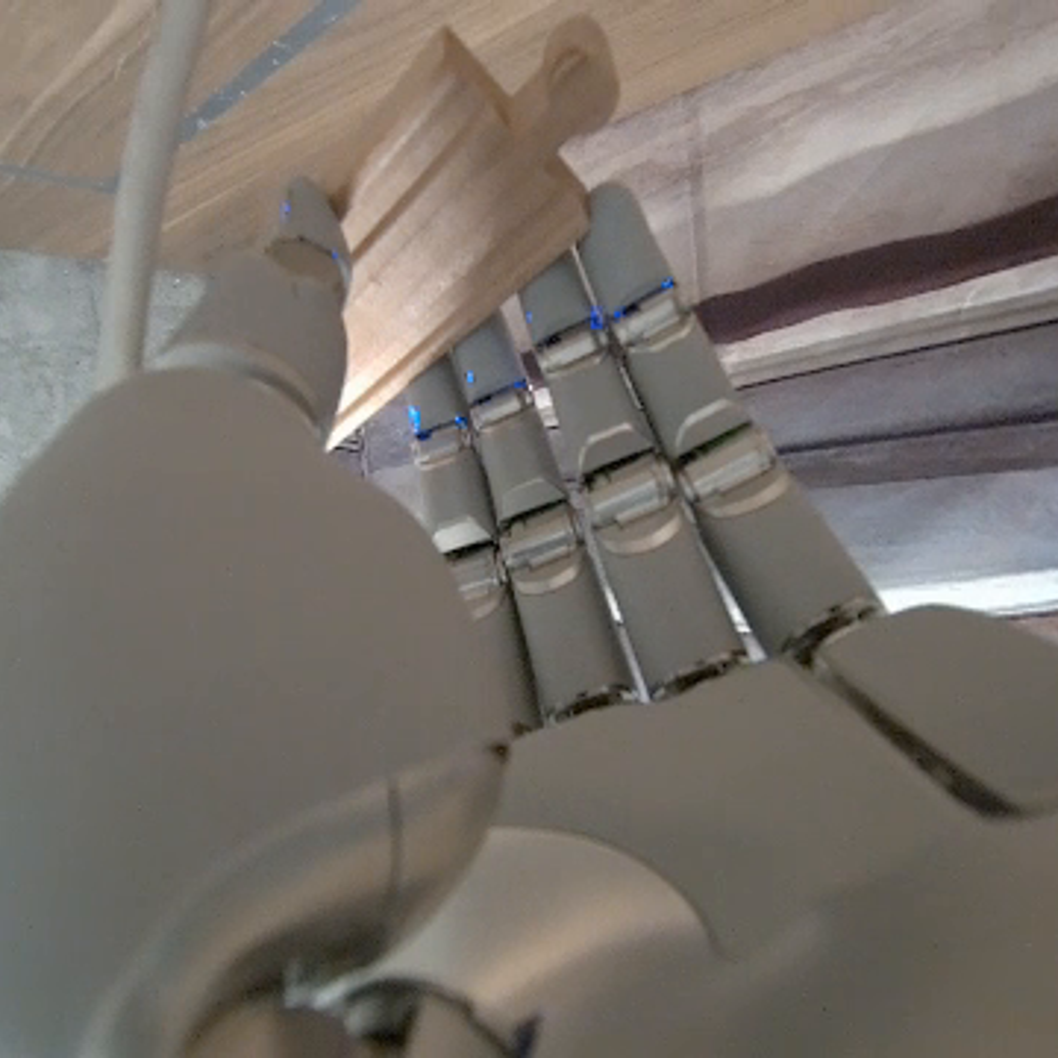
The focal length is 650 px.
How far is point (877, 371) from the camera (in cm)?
42.6
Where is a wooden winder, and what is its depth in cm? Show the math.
Pixel: (445, 180)
Edges: (348, 202), (559, 254)
Apparent span = sqrt((559 - 348)^2 + (254 - 202)^2) = 217 px
True span ≈ 3.9 cm
Depth = focal length * true span / apparent span = 650 * 3.9 / 217 = 11.7 cm
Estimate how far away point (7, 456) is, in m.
0.722
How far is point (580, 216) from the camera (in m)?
0.118
